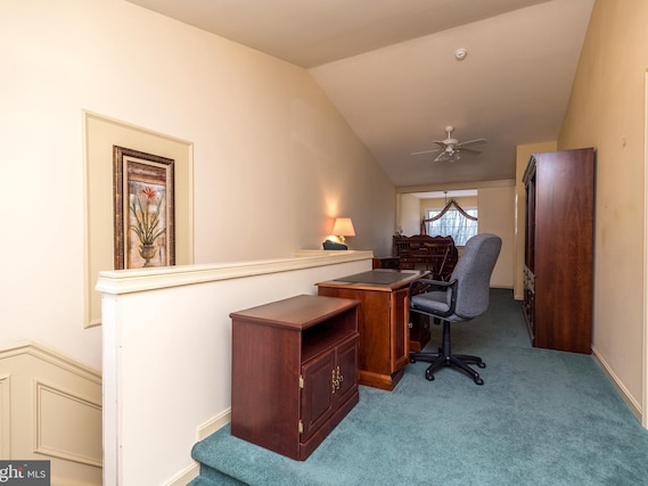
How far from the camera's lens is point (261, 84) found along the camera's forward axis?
356 centimetres

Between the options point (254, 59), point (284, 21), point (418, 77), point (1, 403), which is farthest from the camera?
point (418, 77)

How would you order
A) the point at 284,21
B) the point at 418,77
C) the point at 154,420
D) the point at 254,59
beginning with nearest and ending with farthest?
the point at 154,420 → the point at 284,21 → the point at 254,59 → the point at 418,77

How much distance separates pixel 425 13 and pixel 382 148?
313cm

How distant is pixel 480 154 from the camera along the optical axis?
559 centimetres

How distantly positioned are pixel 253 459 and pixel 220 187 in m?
2.32

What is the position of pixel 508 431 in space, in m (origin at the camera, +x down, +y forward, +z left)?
(0.98, 1.57, -0.96)

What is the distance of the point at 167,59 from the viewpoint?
2.57m

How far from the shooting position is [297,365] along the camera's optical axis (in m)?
1.40

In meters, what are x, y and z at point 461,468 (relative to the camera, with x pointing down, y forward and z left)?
(0.98, 1.33, -0.60)

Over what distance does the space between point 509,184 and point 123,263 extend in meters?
6.94

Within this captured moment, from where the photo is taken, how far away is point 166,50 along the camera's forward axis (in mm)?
2564

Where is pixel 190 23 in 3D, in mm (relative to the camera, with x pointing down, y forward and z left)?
(-1885, 2711, 1134)

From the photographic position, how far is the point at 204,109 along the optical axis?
2.89 meters

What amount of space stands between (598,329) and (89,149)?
13.0 ft

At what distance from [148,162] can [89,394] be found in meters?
1.64

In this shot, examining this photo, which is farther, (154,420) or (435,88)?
(435,88)

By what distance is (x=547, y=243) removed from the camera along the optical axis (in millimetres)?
2718

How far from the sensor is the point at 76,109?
203cm

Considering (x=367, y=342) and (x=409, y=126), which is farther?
(x=409, y=126)

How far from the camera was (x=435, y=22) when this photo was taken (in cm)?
315

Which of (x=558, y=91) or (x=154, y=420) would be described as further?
(x=558, y=91)

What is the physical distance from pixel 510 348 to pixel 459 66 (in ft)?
10.9
